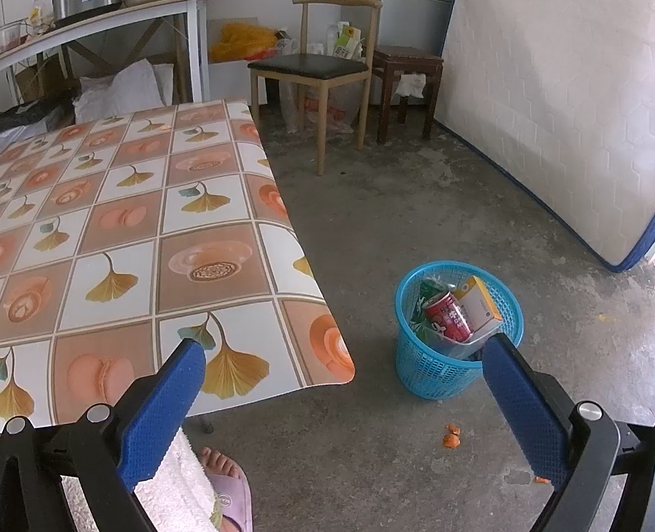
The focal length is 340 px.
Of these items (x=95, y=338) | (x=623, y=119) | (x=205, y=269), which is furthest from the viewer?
(x=623, y=119)

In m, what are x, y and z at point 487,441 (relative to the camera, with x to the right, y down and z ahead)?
(0.324, 0.370, 0.588)

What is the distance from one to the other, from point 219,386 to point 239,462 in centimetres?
48.1

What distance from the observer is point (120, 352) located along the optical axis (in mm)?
207

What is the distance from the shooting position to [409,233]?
1.071 metres

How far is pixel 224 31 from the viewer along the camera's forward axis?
1795 mm

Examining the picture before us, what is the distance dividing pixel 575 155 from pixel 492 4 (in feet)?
2.881

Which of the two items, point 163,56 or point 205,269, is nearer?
point 205,269

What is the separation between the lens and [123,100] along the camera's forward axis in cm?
125.6

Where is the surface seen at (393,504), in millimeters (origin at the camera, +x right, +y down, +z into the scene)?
(115, 439, 510)

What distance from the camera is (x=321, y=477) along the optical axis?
553 mm

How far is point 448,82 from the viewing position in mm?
1637

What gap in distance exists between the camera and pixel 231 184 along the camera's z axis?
1.208 feet

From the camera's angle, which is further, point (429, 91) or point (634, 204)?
point (429, 91)

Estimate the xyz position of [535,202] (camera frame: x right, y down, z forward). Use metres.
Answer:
(0.886, -0.262, 1.257)

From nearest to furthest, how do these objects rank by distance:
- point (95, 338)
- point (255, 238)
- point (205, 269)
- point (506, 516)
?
1. point (95, 338)
2. point (205, 269)
3. point (255, 238)
4. point (506, 516)

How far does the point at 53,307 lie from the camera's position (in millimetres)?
227

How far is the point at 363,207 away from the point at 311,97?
0.746 metres

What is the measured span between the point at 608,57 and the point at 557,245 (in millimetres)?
759

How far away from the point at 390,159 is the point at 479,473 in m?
1.263

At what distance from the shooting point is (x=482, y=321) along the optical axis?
57.2 centimetres

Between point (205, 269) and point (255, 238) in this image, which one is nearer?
point (205, 269)

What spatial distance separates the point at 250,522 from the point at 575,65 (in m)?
1.681
